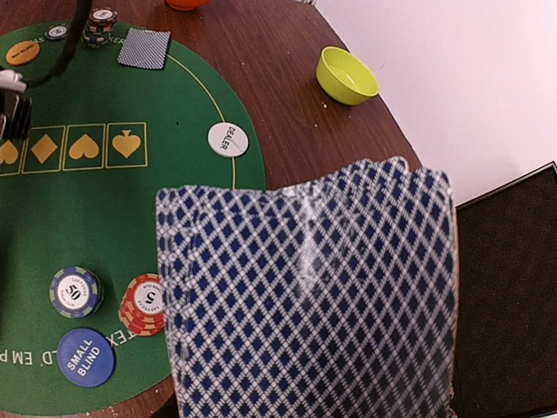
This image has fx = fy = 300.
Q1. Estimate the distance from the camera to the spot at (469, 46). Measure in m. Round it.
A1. 0.39 m

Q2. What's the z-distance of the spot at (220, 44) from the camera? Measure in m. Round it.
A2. 0.40 m

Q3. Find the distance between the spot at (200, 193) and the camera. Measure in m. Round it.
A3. 0.07 m

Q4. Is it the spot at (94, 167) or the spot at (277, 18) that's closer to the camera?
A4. the spot at (94, 167)

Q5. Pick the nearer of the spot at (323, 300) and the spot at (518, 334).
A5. the spot at (323, 300)

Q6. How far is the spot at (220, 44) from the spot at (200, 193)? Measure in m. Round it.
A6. 0.42 m

